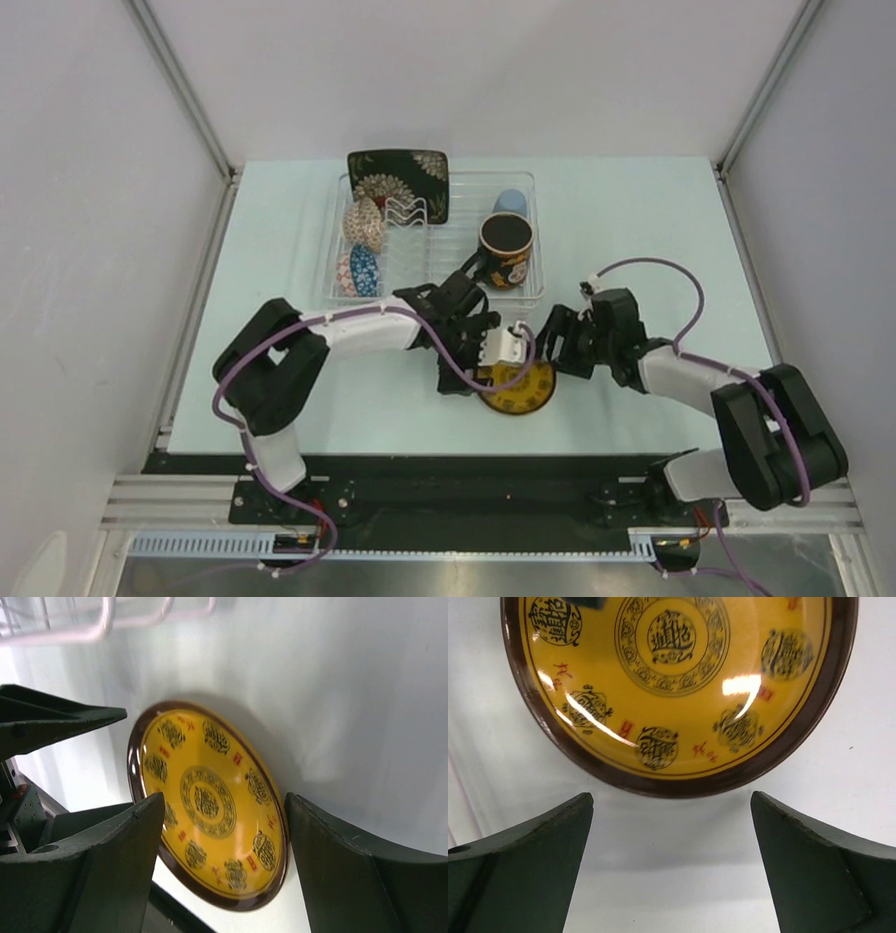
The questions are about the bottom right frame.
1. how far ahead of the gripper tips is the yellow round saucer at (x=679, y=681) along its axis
About 41 millimetres along the axis.
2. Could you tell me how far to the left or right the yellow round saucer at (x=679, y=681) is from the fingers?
Best guess: 5 millimetres right.
